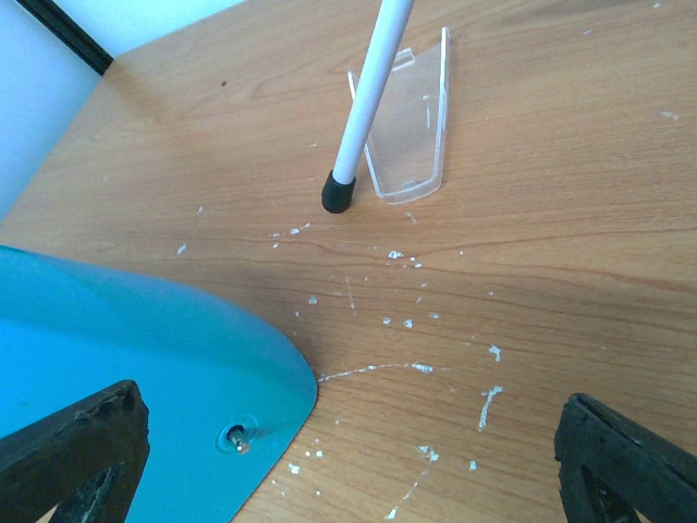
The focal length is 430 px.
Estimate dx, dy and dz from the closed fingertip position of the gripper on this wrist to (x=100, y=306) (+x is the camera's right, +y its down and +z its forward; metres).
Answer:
(-0.087, -0.016, 0.051)

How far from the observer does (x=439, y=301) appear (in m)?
0.22

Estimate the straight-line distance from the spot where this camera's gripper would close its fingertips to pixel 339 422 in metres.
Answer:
0.12

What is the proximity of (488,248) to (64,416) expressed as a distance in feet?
0.63

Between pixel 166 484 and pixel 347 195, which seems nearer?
pixel 166 484

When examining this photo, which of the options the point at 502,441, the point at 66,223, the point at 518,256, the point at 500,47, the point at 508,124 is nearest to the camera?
the point at 502,441

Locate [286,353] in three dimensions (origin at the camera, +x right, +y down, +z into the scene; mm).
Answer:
(-30, 47, 212)

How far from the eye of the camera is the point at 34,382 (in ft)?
0.43

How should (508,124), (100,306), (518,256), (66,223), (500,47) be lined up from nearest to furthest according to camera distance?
(100,306) → (518,256) → (508,124) → (500,47) → (66,223)

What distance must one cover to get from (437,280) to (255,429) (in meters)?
0.12

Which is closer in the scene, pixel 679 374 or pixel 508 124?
pixel 679 374

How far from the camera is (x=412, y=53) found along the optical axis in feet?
1.07

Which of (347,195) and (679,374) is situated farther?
(347,195)

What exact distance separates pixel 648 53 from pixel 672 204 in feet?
0.33

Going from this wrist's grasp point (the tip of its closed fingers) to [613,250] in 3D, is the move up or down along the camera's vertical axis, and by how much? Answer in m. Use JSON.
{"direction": "up", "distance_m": 0.037}

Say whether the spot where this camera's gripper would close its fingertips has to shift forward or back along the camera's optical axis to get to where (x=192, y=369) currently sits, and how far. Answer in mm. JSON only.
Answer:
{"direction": "forward", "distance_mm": 68}

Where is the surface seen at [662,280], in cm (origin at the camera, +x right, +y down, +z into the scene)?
(13.0, 0.9, 17.4)

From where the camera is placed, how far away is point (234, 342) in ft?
0.60

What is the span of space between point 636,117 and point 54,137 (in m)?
0.83

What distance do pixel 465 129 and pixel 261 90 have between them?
0.23 meters

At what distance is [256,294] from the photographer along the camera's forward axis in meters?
0.28

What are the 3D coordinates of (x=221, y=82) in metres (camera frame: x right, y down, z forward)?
(-0.140, -0.196, 0.470)

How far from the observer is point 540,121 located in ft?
0.79

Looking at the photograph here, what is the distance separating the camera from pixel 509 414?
6.95 inches

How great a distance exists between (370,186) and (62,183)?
1.557 feet

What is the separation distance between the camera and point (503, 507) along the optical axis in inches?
6.38

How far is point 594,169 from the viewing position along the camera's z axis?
21.2cm
